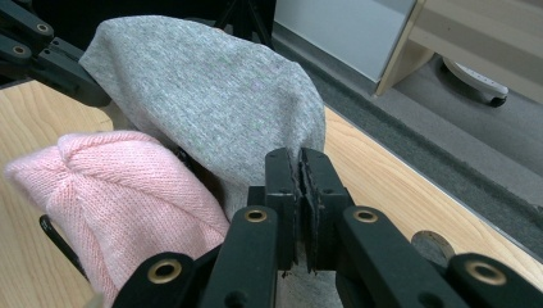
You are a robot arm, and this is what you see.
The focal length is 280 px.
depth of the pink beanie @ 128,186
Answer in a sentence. The depth of the pink beanie @ 128,186 is 0.116 m.
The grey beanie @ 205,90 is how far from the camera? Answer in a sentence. The camera sees the grey beanie @ 205,90 at a depth of 0.136 m.
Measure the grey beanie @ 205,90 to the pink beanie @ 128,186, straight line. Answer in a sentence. The direct distance between the grey beanie @ 205,90 and the pink beanie @ 128,186 works out to 0.056 m.
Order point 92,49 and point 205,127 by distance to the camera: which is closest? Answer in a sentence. The nearer to the camera, of point 92,49 and point 205,127, is point 205,127.
